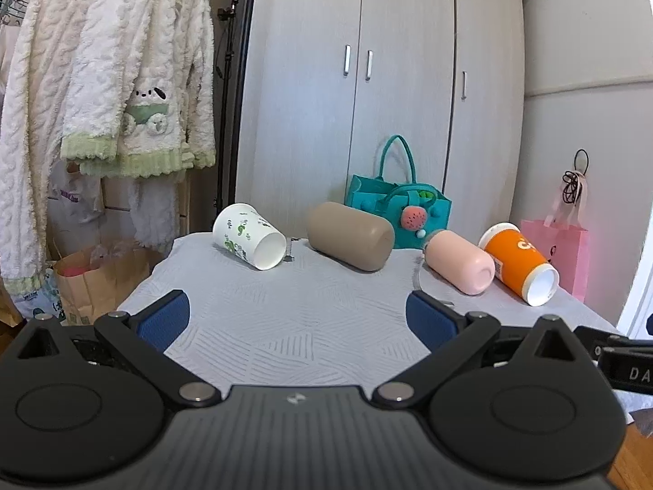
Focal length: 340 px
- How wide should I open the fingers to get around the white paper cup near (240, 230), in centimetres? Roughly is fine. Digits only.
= 6
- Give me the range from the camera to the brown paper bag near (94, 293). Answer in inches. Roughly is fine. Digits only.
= 32
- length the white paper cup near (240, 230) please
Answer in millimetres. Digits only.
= 99
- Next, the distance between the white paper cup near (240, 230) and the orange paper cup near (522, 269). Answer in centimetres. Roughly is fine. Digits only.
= 38
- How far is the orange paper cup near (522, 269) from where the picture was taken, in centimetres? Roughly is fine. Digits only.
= 38
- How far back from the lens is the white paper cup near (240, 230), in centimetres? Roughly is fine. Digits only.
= 42
